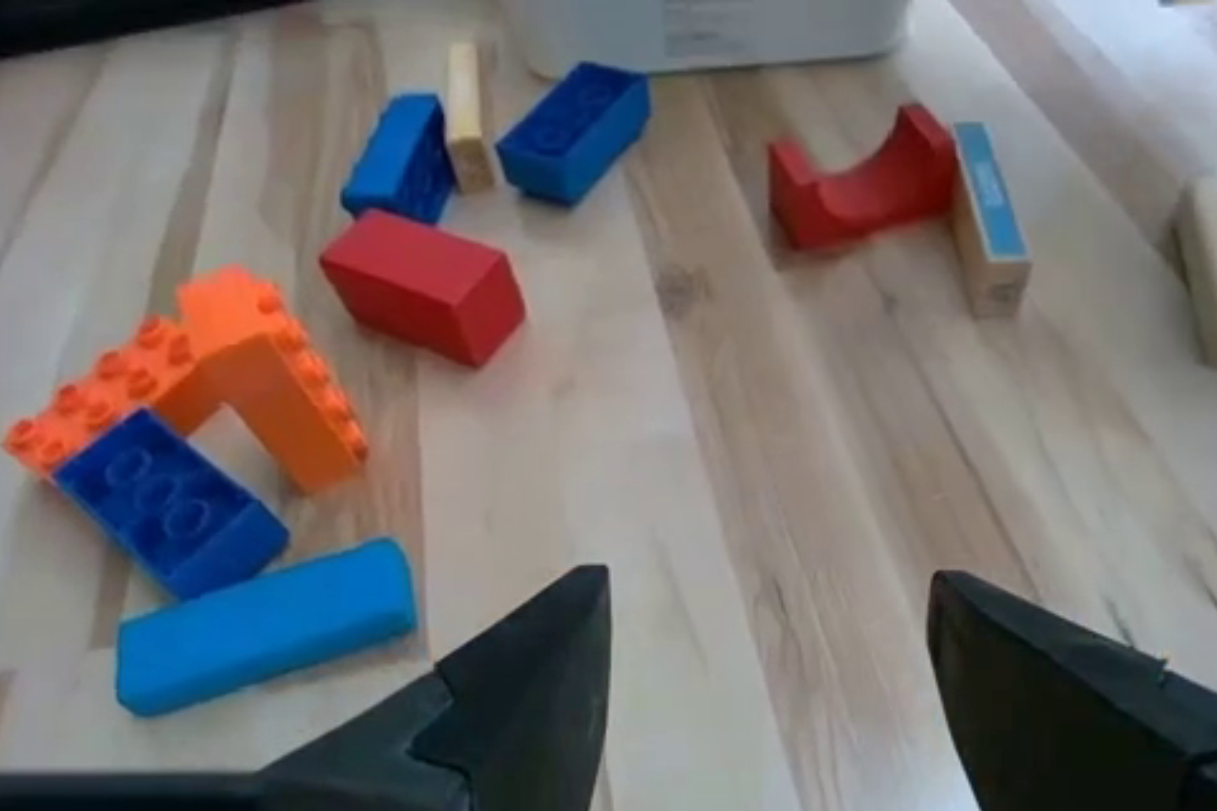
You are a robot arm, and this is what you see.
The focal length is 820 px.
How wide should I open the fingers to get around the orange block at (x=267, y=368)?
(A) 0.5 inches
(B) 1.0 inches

(B) 1.0 inches

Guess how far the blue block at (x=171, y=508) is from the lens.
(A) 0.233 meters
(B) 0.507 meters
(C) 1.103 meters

(A) 0.233 meters

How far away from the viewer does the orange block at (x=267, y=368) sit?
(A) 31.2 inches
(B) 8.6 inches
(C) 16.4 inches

(B) 8.6 inches

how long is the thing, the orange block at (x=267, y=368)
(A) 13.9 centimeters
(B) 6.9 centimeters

(B) 6.9 centimeters

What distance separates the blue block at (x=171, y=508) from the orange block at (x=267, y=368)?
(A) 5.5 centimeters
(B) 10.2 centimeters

(A) 5.5 centimeters

